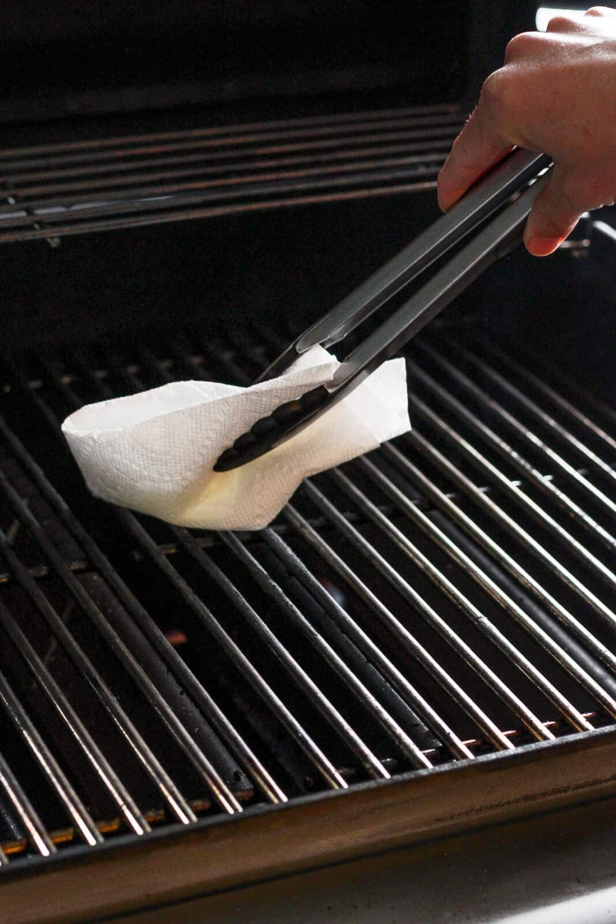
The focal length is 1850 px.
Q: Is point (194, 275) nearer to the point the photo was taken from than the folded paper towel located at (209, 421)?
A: no
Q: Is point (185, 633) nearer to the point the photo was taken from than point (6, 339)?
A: yes
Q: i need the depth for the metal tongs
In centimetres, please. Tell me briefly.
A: It's roughly 103.3cm from the lens.
